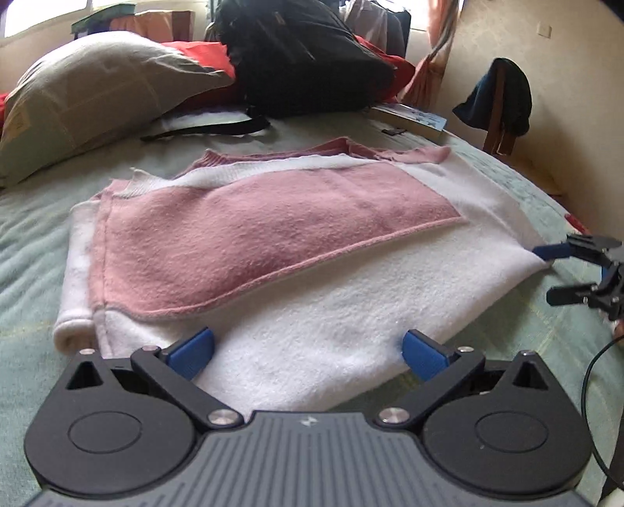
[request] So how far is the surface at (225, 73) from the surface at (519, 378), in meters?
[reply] 0.581m
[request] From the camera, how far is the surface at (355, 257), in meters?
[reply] 0.190m
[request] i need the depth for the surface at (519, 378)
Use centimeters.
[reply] 7.2cm
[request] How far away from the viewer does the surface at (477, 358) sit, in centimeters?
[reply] 8.3cm
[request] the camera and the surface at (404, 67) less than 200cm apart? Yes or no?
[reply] yes
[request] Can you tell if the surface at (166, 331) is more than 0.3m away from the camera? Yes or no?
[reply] no
